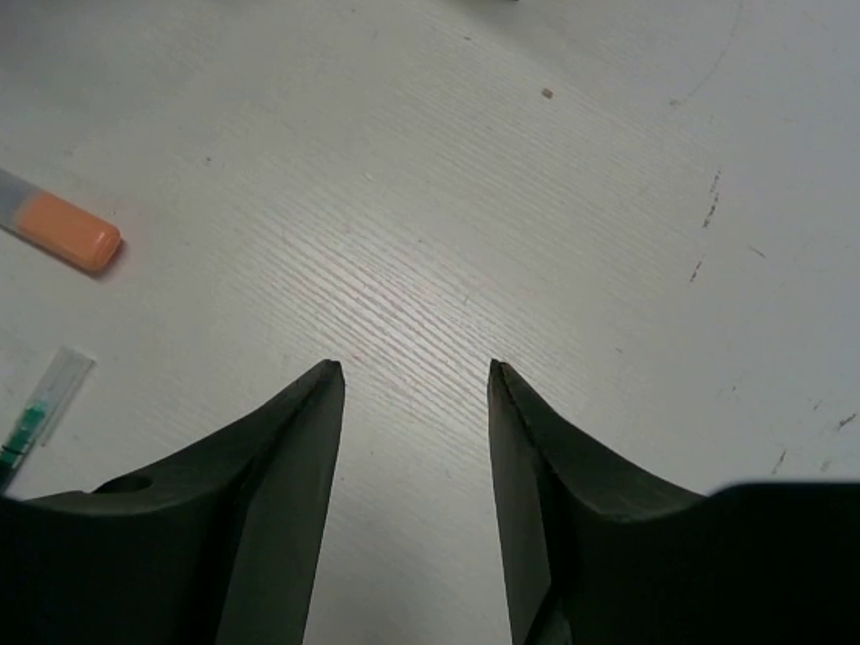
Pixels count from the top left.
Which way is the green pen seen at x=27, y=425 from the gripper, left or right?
Left
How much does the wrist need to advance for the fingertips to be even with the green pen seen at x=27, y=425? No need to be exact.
5 cm
